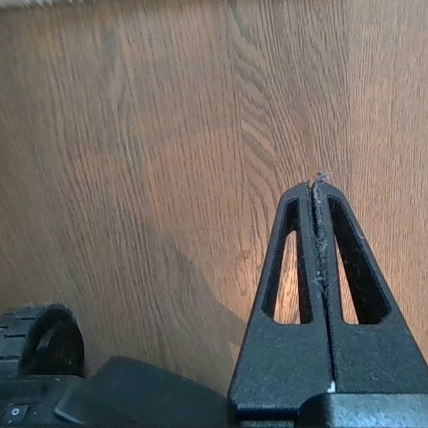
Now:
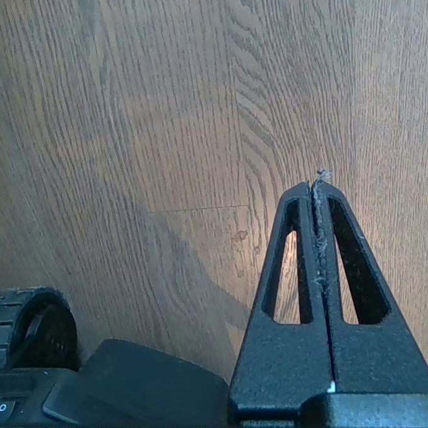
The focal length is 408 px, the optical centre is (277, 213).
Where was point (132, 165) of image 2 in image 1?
[144, 187]
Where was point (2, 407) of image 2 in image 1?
[14, 411]
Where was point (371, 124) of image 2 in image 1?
[365, 149]
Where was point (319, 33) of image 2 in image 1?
[317, 68]
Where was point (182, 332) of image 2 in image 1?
[186, 352]
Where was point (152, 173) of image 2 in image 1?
[162, 195]
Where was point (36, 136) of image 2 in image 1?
[57, 160]
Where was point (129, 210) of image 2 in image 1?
[139, 230]
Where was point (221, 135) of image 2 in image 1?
[227, 159]
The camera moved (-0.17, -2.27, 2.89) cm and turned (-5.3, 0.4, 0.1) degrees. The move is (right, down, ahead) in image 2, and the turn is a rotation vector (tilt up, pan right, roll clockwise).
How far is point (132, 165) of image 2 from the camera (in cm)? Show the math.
In image 1: (144, 187)
Lens distortion: small
Corrected for the turn = (144, 187) rotated by (5.3, -0.4, -0.1) degrees = (139, 149)
Shift in y = 149 - 165 = -16 px
Pixels from centre = 149 - 213 = -64 px
Depth = (focal length * move down - pixels from centre * move ahead) / shift = (408 * (-2.27) - (-64) * 2.89) / (-16) = (-926.16 - (-184.96)) / (-16) = -741.2 / (-16) = 46.3 cm
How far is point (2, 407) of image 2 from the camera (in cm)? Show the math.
In image 1: (14, 411)
Lens distortion: small
Corrected for the turn = (14, 411) rotated by (5.3, -0.4, -0.1) degrees = (21, 367)
Shift in y = 367 - 407 = -40 px
Pixels from centre = 367 - 213 = 154 px
Depth = (focal length * move down - pixels from centre * move ahead) / shift = (408 * (-2.27) - 154 * 2.89) / (-40) = (-926.16 - 445.06) / (-40) = -1371.22 / (-40) = 34.3 cm
